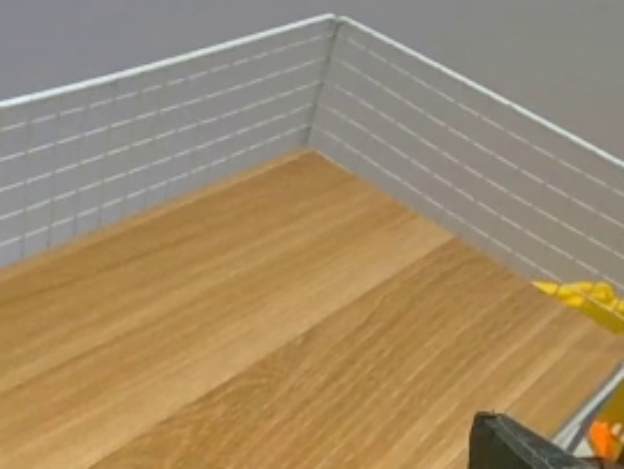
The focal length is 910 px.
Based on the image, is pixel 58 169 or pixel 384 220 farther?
pixel 384 220

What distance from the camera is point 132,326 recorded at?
0.329m

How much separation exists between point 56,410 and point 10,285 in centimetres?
6.6

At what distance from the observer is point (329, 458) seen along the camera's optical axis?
0.983ft

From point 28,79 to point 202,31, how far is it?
143 mm

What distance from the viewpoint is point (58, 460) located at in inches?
10.67

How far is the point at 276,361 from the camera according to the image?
0.334m

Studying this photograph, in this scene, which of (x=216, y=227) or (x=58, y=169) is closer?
(x=58, y=169)

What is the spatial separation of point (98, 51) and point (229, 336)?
1.432 feet

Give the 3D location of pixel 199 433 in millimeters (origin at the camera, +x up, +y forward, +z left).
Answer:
(-66, 295, 37)

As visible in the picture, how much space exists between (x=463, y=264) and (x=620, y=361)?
80 millimetres

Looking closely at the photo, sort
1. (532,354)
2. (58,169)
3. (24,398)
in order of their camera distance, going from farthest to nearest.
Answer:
(532,354), (58,169), (24,398)

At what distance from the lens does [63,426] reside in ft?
0.925

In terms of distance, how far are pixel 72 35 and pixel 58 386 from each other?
464mm

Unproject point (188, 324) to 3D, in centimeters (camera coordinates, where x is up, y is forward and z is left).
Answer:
(-3.4, 33.8, 4.7)

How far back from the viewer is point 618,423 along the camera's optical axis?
0.803 metres

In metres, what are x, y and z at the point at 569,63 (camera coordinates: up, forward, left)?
(0.142, 0.791, -0.215)

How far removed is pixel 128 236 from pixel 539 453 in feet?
0.908

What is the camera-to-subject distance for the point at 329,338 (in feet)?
1.154

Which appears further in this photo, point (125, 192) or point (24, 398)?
point (125, 192)

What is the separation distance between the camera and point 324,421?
1.029ft

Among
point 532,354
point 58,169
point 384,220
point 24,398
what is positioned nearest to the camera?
point 24,398

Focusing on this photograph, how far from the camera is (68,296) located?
33.5 cm
